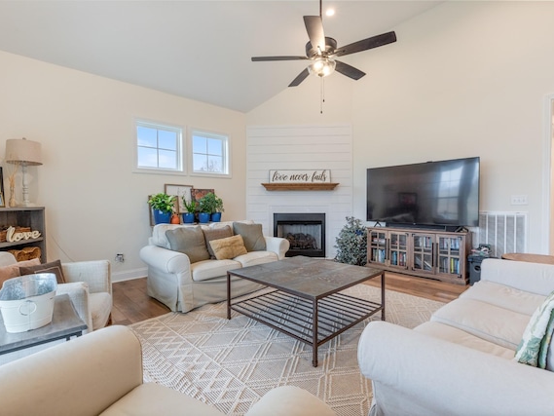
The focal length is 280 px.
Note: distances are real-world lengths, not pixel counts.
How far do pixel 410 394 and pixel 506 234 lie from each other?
3.73m

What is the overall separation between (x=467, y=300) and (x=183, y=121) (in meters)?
4.31

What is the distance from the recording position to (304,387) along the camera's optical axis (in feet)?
5.55

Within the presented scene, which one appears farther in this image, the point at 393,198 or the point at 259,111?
the point at 259,111

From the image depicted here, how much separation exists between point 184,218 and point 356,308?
2.75m

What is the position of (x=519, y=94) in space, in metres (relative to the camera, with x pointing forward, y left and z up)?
(3.58, -3.09, 1.44)

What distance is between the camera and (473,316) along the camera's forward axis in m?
1.60

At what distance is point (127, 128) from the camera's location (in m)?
3.87

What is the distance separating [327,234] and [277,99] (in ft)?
8.94

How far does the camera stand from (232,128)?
510 cm

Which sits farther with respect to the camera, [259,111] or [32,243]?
[259,111]

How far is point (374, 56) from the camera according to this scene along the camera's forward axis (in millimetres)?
4898

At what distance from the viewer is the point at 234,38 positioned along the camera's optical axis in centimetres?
362

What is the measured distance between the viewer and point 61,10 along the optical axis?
8.70 feet

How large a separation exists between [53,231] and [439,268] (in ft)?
16.7

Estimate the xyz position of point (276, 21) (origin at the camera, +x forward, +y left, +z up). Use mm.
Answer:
(3554, 16, 2397)

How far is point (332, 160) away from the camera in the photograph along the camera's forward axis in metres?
5.25

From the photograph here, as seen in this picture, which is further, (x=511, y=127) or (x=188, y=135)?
(x=188, y=135)

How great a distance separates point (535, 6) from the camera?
3419 millimetres

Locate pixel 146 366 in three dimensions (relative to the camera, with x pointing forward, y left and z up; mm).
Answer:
(1870, 894, -1085)

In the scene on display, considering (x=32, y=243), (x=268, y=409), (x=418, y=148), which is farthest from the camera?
(x=418, y=148)

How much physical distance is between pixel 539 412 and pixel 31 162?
4159mm

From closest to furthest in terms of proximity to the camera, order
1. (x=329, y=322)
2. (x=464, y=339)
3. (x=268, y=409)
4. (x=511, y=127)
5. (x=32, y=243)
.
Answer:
(x=268, y=409) < (x=464, y=339) < (x=329, y=322) < (x=32, y=243) < (x=511, y=127)
